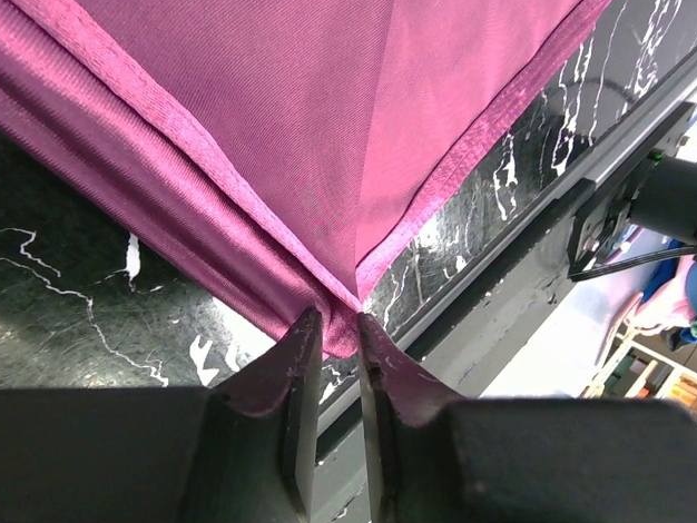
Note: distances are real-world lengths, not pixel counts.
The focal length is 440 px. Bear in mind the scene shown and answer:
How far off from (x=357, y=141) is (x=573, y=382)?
66.6cm

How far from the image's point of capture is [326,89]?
127mm

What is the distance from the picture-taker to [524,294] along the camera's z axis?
0.33 metres

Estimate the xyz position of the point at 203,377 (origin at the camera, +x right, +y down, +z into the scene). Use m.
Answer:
(-0.051, 0.041, 0.150)

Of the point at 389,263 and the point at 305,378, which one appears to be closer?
the point at 305,378

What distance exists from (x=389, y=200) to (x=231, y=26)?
0.289 ft

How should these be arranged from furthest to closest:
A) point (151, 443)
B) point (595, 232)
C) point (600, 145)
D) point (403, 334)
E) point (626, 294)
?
point (626, 294), point (595, 232), point (600, 145), point (403, 334), point (151, 443)

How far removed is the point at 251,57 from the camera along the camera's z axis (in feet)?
0.36

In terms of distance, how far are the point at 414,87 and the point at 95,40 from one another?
0.10m

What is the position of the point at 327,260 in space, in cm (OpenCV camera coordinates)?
(-0.7, 0.0, 15.5)

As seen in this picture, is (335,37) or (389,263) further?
(389,263)

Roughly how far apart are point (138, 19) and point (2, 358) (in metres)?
0.09

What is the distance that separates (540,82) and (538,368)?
1.157 feet

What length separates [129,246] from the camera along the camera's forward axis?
113mm

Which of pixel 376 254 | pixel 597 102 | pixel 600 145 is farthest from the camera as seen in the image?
pixel 600 145

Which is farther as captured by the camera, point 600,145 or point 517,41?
point 600,145

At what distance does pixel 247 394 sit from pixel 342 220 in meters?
0.09

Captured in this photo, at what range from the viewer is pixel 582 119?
270 millimetres

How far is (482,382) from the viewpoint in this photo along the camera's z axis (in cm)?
34.7

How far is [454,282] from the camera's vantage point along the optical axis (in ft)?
0.83

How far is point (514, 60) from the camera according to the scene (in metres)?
0.19

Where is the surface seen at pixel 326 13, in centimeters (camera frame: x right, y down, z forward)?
(-0.6, -6.7, 11.7)

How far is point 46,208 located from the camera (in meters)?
0.10
